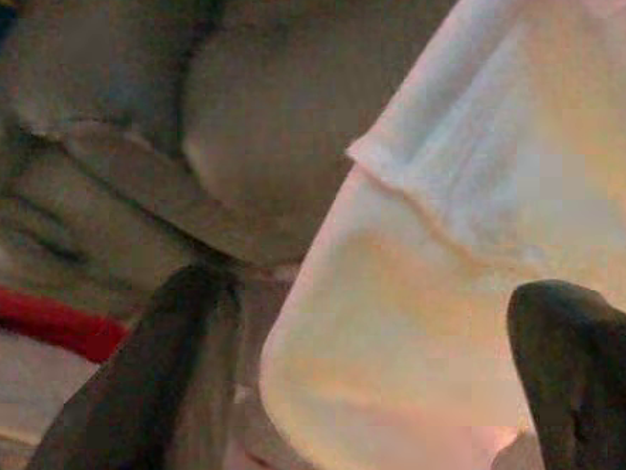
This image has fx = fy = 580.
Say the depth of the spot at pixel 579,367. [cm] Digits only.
7
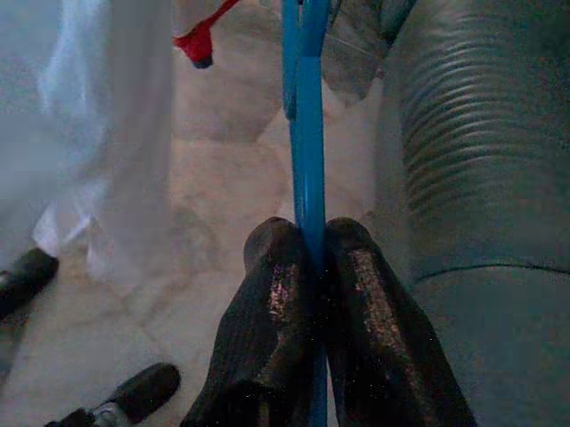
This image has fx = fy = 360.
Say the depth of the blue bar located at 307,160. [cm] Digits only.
9
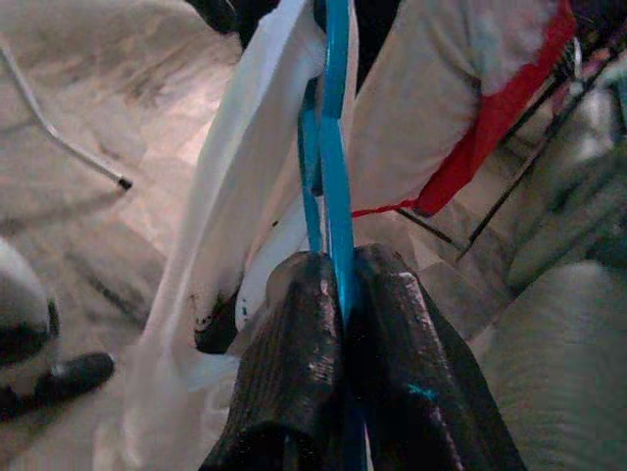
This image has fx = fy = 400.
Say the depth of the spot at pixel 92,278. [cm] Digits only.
83
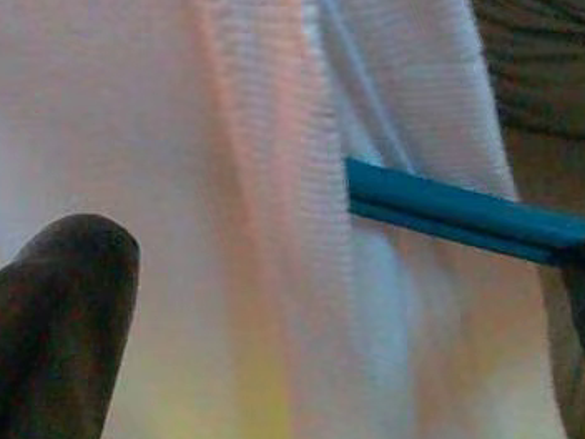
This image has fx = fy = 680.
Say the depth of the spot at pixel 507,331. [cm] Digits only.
13
